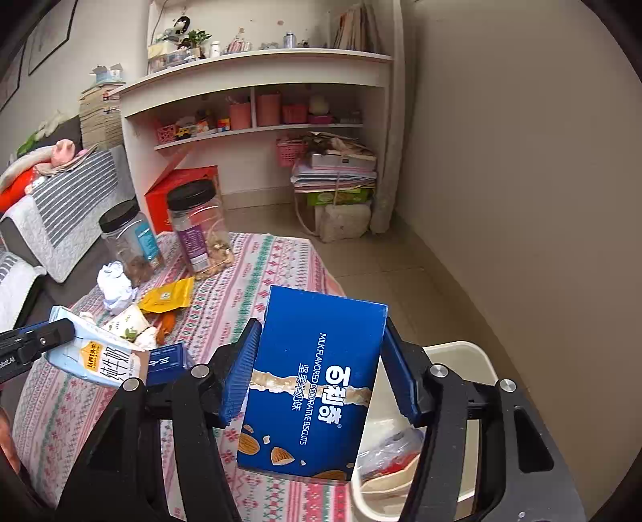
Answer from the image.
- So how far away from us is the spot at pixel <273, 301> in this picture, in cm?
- 10.6 centimeters
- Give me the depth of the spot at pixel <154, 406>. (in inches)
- 2.2 inches
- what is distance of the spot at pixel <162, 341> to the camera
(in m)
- 0.307 meters
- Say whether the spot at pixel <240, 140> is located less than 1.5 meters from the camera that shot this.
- yes
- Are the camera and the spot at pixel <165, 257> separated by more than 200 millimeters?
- yes
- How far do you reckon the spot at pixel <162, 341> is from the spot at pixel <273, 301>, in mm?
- 316 millimeters
